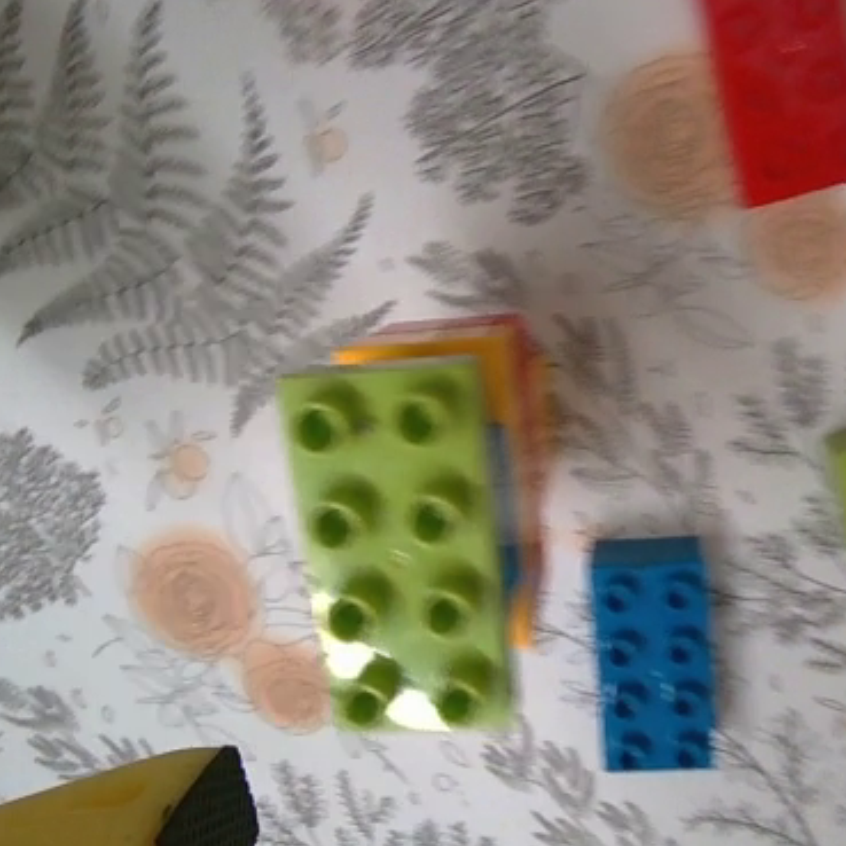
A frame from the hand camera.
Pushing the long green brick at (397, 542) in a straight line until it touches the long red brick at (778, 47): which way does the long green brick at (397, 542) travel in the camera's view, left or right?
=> right
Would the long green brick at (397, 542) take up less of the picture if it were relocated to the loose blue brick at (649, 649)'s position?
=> yes
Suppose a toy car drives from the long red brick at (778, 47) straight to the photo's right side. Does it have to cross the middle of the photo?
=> no
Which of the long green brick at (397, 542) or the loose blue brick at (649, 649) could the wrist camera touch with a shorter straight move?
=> the long green brick
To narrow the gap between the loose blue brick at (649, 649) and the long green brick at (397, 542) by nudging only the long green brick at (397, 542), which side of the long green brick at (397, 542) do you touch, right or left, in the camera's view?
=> left
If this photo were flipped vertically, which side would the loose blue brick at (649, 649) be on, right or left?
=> right
